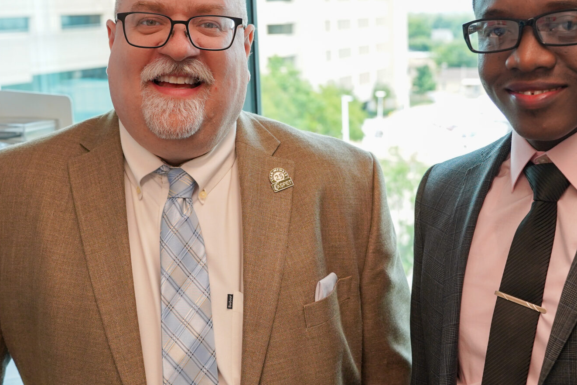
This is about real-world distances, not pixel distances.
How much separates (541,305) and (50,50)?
6.37ft

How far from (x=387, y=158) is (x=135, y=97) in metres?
0.98

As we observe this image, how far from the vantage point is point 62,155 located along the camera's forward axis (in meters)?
1.41

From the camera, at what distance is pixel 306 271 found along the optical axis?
4.53 ft

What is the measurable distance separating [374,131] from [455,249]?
2.97 ft

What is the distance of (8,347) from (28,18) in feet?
4.77

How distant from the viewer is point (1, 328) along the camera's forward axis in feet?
4.63

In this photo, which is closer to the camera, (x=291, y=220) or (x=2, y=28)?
(x=291, y=220)

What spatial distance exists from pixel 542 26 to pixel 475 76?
90cm

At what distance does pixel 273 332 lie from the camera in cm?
134

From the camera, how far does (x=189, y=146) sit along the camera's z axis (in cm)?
136

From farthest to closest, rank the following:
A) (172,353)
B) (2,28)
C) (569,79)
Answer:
(2,28), (172,353), (569,79)

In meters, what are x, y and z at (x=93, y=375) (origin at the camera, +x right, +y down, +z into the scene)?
(-0.32, 0.30, 1.30)

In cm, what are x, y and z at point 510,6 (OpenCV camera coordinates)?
(31, -26, 111)

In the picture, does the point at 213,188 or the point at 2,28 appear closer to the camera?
the point at 213,188

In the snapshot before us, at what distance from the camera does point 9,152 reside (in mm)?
1427

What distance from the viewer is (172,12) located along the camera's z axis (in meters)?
1.34

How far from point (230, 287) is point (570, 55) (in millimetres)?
666

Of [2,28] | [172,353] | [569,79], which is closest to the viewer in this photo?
[569,79]

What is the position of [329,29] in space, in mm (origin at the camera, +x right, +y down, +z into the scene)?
(110, -444, 2181)

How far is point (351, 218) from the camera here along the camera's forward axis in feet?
4.79

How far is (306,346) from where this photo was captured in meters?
1.36

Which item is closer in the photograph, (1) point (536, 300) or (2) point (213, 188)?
(1) point (536, 300)
